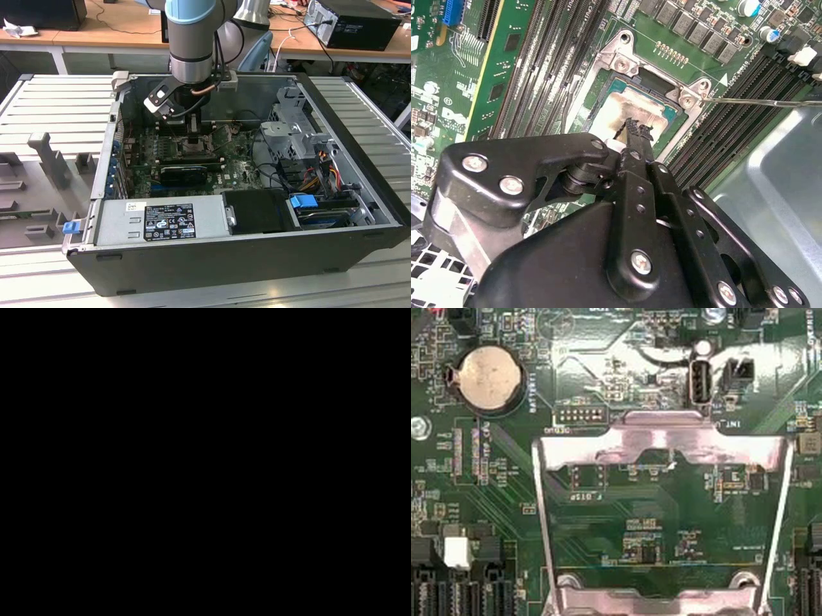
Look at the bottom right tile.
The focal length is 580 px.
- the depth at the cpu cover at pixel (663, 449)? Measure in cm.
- The camera is 18.1 cm from the cpu cover at pixel (663, 449).
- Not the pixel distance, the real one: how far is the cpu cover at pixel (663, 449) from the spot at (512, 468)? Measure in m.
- Somewhere around 0.048 m.
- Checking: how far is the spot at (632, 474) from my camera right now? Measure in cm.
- The depth is 18.2 cm.
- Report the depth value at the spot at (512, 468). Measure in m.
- Looks like 0.184 m.
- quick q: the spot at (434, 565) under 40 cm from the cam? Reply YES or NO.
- YES
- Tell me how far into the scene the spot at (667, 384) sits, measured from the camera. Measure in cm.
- About 18.7 cm from the camera.
